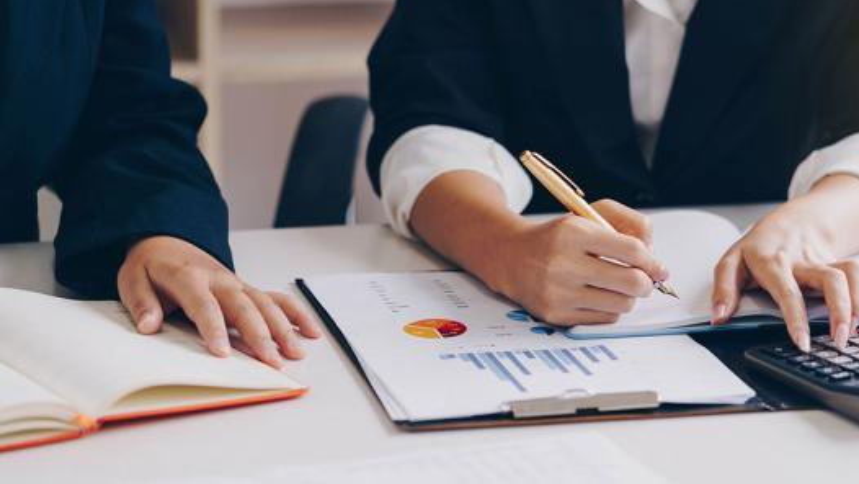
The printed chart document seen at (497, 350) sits 4 feet from the camera.
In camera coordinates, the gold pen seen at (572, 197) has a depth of 4 feet.
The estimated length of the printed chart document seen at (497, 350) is 1 foot.
